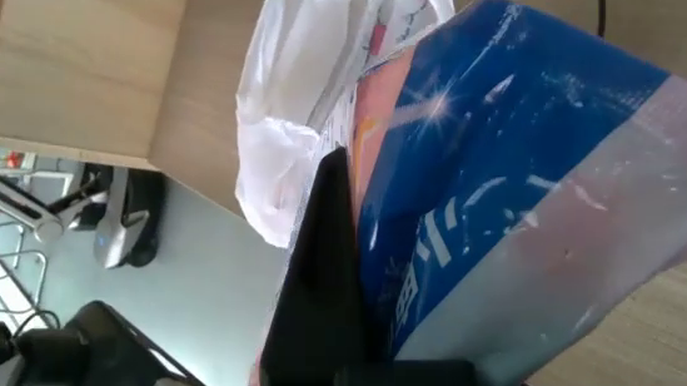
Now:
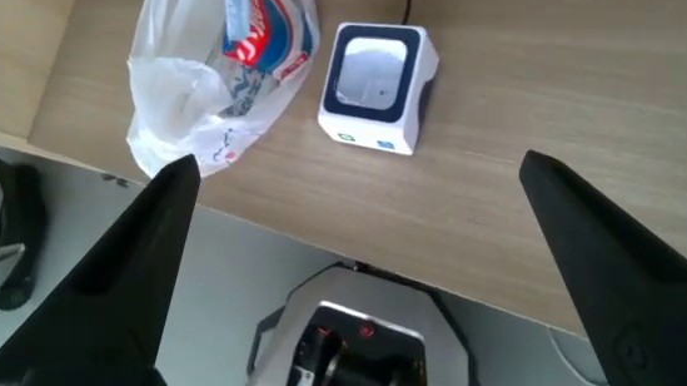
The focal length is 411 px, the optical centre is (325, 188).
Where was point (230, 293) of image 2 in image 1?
hidden
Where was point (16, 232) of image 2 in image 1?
[142, 201]
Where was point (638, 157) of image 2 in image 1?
out of view
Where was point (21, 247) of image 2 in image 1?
[146, 214]
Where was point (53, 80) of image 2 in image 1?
[166, 99]
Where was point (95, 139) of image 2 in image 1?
[208, 170]
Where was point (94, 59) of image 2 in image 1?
[204, 81]
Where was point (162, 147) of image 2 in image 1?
[278, 221]
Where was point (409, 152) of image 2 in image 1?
hidden
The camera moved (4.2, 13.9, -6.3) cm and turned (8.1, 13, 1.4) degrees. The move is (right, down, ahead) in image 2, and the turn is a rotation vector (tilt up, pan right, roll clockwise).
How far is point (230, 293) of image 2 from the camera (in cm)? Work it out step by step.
Match in image 1: hidden, so can't triangulate
Estimated depth ≈ 128.7 cm
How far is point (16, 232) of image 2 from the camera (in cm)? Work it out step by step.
Match in image 1: (142, 201)
Lens distortion: small
Without the rotation = (142, 201) rotated by (-8.1, -13, -1.4) degrees = (12, 273)
Parallax in y = 273 - 232 = 41 px
Pixels from centre = 273 - 188 = 85 px
Depth = (focal length · move down - pixels from centre · move ahead) / parallax = (411 · 13.9 - 85 · (-6.3)) / 41 = (5712.9 - (-535.5)) / 41 = 6248.4 / 41 = 152.4 cm
